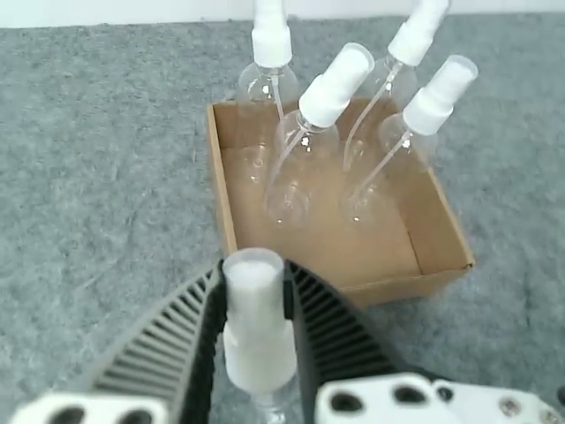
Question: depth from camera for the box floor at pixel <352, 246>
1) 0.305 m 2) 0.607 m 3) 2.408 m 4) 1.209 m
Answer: 1) 0.305 m

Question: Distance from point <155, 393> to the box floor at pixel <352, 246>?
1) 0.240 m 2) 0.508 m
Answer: 1) 0.240 m

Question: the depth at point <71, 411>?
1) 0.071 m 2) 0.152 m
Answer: 1) 0.071 m

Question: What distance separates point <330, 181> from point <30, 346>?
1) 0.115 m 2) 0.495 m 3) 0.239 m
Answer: 3) 0.239 m

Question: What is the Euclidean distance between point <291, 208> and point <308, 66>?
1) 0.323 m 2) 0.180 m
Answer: 2) 0.180 m

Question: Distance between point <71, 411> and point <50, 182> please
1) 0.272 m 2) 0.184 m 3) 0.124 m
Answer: 1) 0.272 m

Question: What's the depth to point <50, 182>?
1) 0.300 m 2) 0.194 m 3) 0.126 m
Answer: 1) 0.300 m

